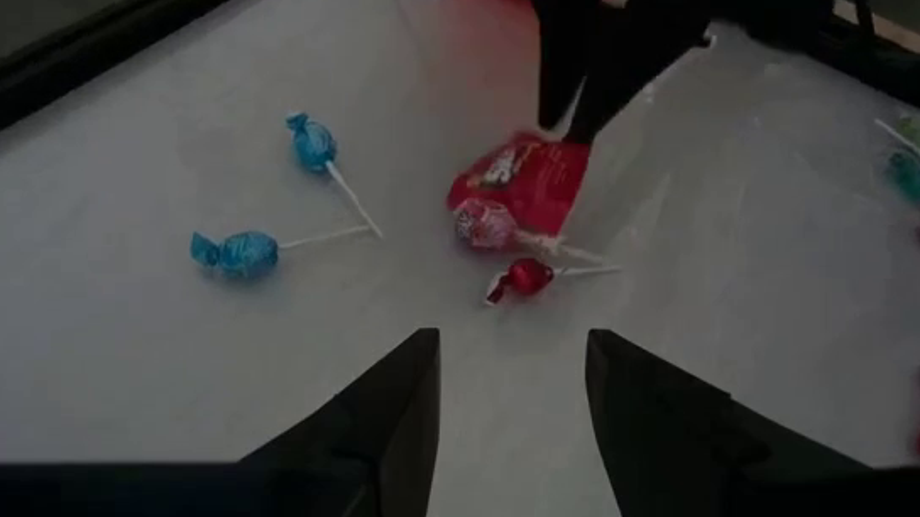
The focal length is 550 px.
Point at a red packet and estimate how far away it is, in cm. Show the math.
Position in the image: (525, 176)
Edges: (474, 165), (575, 194)
Apparent size = √((575 − 474)² + (194 − 165)²) = 105 px
Physical size ≈ 5.8 cm
Distance from the camera = focal length × physical size ÷ apparent size = 550 × 5.8 ÷ 105 = 30.4 cm
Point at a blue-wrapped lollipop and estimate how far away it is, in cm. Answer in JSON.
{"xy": [315, 142], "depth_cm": 29.0}
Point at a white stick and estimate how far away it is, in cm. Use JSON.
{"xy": [334, 171], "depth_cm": 29.9}
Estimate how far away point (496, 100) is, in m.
0.374
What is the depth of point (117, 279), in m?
0.240
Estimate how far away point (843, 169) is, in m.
0.426
